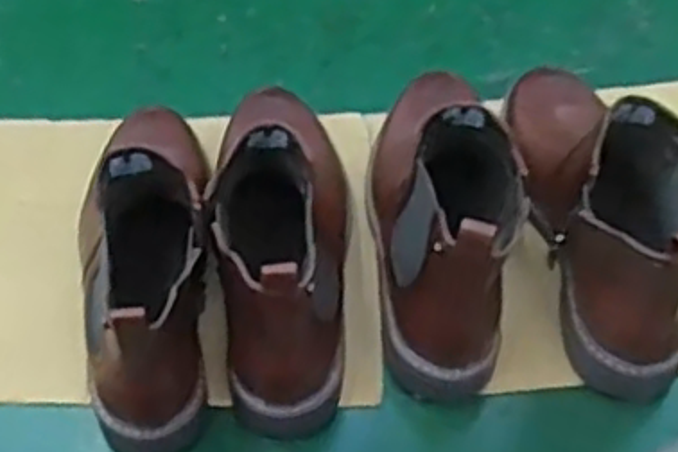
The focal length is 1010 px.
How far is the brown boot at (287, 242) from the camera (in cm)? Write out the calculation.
Edges: (276, 87), (276, 438)
True size ≈ 23.3 cm
Size in pixels = 438 - 87 = 351 px
Distance from the camera = focal length × true size / size in pixels = 1010 × 23.3 / 351 = 67.0 cm
